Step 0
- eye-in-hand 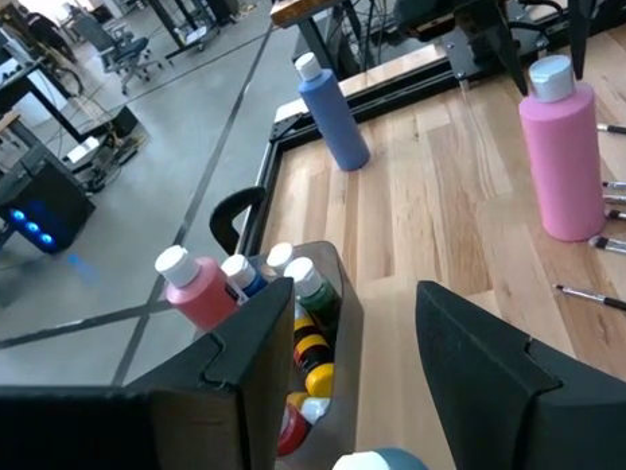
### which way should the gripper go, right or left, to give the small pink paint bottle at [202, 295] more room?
right

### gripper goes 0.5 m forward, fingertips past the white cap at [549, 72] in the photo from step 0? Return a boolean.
true

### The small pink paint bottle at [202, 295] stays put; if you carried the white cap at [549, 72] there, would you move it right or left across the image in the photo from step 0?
left

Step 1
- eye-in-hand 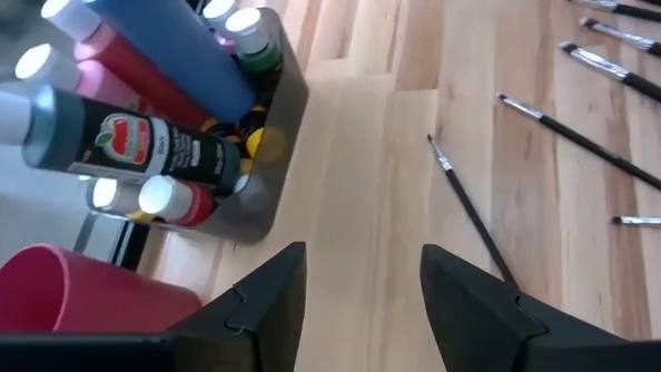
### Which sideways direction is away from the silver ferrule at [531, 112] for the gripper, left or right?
left

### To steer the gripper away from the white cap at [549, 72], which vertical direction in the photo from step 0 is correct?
down

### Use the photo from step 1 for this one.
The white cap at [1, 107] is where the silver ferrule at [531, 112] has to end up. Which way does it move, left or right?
left

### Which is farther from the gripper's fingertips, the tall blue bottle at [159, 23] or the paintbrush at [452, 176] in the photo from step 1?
the tall blue bottle

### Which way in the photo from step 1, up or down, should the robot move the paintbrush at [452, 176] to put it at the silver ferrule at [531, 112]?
up

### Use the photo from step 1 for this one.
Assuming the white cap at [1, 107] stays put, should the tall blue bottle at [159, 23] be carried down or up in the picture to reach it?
down

